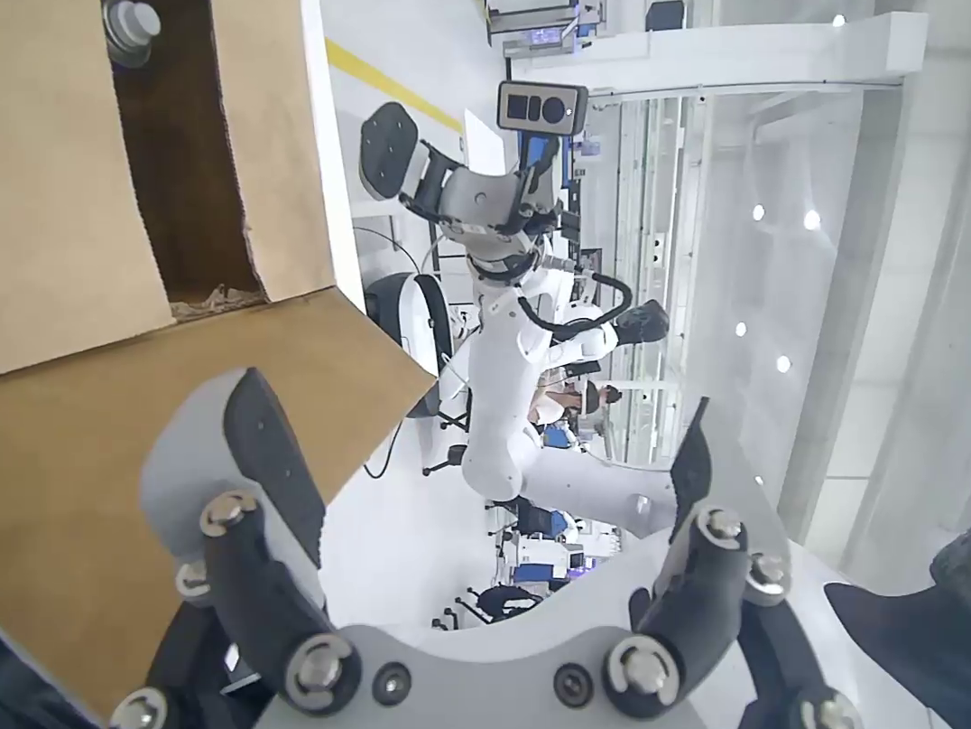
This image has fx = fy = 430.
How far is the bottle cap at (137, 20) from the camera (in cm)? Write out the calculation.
True span: about 2.3 cm
Edges: (137, 3), (137, 47)
Apparent span = 47 - 3 = 44 px
Depth = focal length * true span / apparent span = 430 * 2.3 / 44 = 22.5 cm
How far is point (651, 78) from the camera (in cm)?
493.9
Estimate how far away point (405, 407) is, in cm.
31.9
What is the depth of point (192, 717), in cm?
6.6
